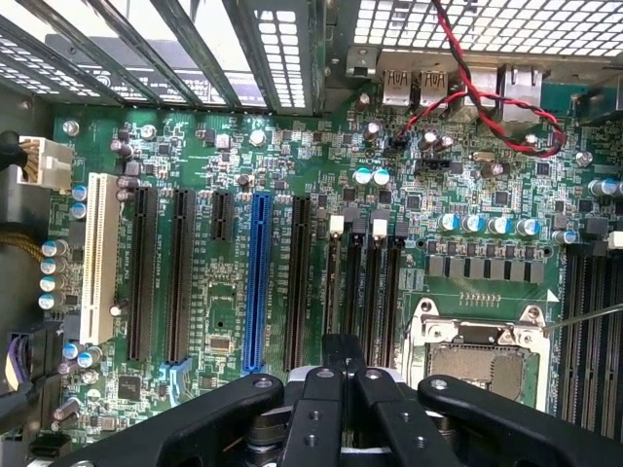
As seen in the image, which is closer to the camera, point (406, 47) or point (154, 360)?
point (406, 47)

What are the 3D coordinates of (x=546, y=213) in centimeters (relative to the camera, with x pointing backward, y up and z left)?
(-19.9, 1.3, -12.4)

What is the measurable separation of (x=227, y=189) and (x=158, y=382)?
0.361 feet

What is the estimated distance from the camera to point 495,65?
0.17 m

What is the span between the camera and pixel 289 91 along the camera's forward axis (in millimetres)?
169

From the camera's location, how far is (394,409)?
0.09 m

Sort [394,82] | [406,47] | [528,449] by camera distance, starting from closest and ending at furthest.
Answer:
1. [528,449]
2. [406,47]
3. [394,82]

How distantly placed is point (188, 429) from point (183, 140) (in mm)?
157

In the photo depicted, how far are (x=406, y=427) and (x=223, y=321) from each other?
5.46 inches

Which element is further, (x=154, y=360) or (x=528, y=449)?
(x=154, y=360)

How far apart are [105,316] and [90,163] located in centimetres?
8.1

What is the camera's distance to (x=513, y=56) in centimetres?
16.2

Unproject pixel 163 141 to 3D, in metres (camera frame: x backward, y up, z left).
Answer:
(-0.202, 0.051, 0.078)

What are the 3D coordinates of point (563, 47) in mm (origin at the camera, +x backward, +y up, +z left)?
(-156, 78, -104)

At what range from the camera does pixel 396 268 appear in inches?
7.76

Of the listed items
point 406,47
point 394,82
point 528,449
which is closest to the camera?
point 528,449

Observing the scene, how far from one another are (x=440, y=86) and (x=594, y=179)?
9.7cm

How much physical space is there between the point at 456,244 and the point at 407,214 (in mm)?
30

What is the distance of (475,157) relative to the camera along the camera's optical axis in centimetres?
19.8

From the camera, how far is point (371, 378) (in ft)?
0.37

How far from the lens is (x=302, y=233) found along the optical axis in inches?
7.68

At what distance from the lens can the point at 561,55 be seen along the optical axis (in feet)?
0.53
